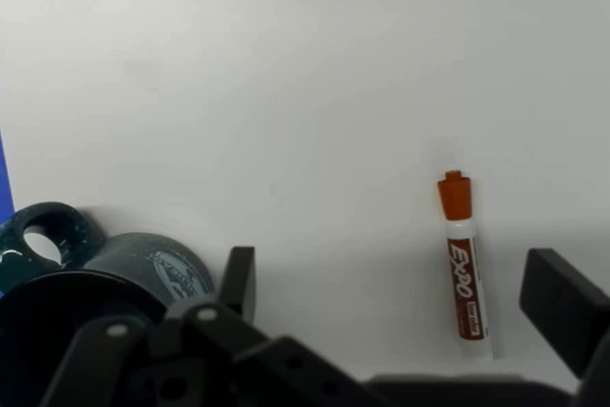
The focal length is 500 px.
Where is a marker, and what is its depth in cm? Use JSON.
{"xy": [454, 187], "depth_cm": 30.0}
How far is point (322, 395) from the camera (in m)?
0.083
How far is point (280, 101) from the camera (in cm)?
29.9
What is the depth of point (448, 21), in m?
0.289
